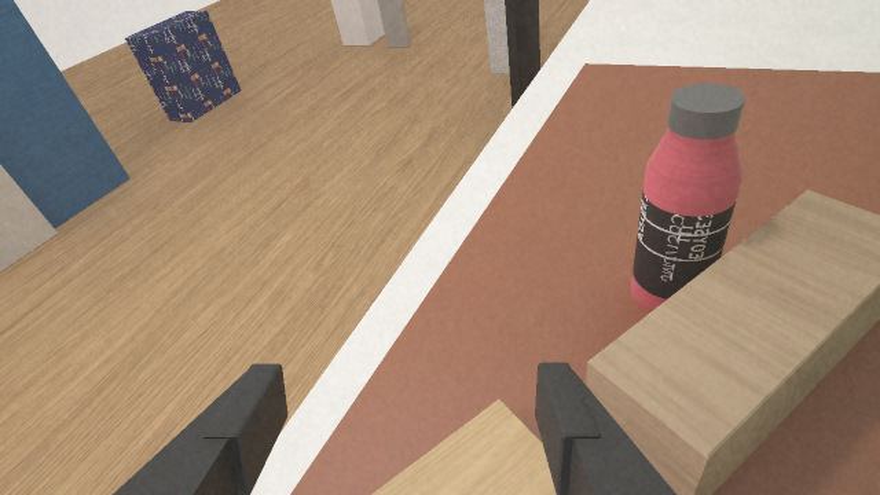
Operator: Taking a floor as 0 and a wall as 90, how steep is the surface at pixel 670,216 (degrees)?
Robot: 90°
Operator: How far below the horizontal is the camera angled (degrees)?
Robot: 40°
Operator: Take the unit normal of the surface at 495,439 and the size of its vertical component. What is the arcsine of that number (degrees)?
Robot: 90°
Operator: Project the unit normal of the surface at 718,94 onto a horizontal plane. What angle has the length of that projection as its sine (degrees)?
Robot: 0°
